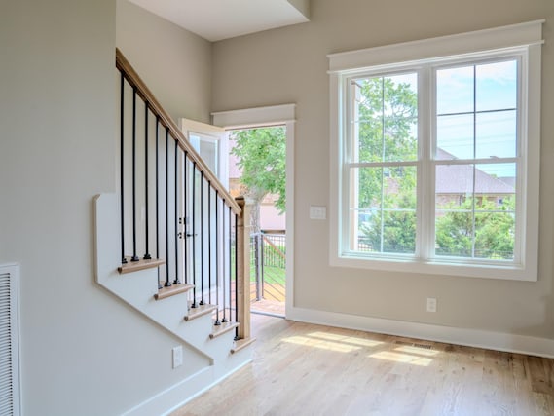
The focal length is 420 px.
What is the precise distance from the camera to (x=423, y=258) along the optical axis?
3729 millimetres

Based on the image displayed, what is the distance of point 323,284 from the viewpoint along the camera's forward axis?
162 inches

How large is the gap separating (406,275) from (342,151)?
1292 mm

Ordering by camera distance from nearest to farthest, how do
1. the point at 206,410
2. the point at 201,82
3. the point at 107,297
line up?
the point at 107,297, the point at 206,410, the point at 201,82

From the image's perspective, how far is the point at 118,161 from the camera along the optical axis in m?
3.29

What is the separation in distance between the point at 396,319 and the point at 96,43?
323 cm

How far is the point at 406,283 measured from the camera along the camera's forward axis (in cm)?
377

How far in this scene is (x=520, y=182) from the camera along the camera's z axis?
343 cm

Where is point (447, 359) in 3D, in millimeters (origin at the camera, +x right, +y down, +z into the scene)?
(1324, 1174, 3279)

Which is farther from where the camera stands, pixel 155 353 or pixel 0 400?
pixel 155 353

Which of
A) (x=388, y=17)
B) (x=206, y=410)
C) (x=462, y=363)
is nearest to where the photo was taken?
(x=206, y=410)

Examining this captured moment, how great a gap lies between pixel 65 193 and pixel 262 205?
284 inches

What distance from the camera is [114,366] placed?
2088 millimetres

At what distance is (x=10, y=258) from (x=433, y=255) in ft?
10.6

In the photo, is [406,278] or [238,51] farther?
[238,51]

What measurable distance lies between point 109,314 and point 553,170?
3292 mm

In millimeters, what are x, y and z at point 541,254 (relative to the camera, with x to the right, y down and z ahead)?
(2056, 363, 3298)

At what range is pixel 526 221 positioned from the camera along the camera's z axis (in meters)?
3.33

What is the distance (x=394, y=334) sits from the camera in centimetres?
381

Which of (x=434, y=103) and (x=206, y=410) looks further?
(x=434, y=103)

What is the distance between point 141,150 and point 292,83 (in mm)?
1652

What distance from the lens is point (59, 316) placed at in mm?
1808

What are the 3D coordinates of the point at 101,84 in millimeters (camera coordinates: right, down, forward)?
(-862, -608, 2016)
